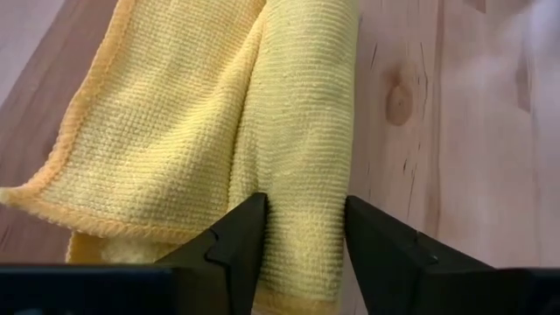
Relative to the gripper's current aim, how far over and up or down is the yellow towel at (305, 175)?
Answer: 0.2 centimetres to the left / 1.7 centimetres up
